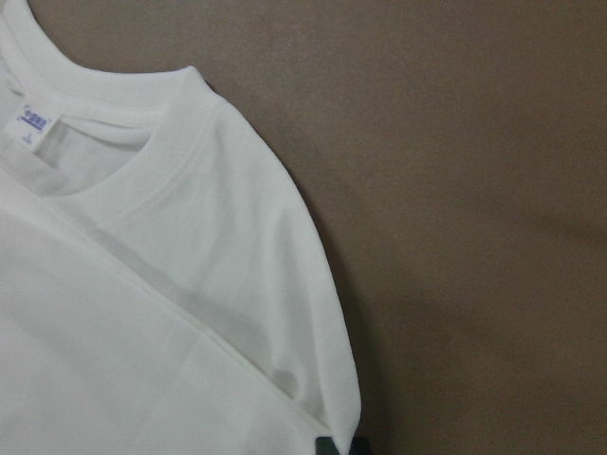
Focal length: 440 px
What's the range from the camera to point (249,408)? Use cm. About 17.2 cm.
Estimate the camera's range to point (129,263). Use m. About 0.204 m.
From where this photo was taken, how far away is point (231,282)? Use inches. About 7.3 in.
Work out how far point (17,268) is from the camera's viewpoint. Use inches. About 8.8 in.
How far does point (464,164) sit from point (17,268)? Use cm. About 21.9 cm.
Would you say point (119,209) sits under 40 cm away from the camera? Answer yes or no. Yes.
